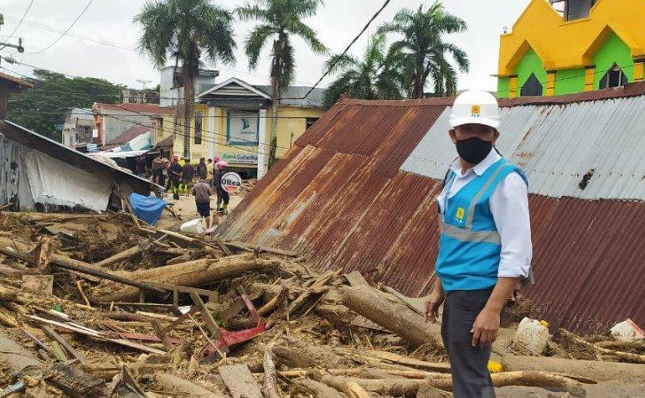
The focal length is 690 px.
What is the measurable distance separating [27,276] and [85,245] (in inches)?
160

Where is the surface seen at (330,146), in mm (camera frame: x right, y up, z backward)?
(150, 993, -13016)

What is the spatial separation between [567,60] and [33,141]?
1971cm

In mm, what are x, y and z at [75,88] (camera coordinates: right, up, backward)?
(-27294, 12234, -76562)

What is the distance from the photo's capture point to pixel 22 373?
16.7 ft

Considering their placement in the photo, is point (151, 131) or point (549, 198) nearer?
point (549, 198)

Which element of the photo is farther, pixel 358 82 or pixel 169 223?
pixel 358 82

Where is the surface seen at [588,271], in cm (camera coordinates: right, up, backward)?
(250, -68, -650)

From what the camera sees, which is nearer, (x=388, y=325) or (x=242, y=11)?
(x=388, y=325)

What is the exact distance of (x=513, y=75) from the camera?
99.0 ft

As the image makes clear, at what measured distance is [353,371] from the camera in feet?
16.7

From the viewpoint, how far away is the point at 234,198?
30.5m

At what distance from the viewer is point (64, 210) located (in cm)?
2020

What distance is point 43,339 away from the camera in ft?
22.2

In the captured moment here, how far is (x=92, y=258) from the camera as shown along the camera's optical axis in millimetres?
12992

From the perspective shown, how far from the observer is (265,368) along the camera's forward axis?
5242 millimetres

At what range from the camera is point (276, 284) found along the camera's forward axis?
8.75 metres

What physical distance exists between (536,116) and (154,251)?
258 inches

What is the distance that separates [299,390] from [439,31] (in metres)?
35.4

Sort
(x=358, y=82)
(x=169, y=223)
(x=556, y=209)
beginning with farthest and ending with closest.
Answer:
1. (x=358, y=82)
2. (x=169, y=223)
3. (x=556, y=209)

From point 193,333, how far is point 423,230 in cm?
311

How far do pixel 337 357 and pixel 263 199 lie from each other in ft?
25.8

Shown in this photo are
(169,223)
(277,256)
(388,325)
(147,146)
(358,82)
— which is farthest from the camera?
(147,146)
